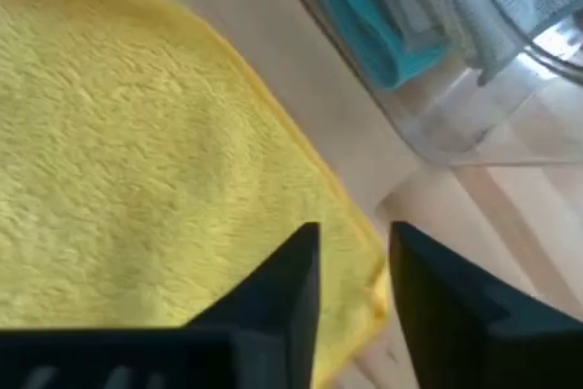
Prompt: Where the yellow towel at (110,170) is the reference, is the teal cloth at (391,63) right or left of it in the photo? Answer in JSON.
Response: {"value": "right"}

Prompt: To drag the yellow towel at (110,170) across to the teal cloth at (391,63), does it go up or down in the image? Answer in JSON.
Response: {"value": "up"}

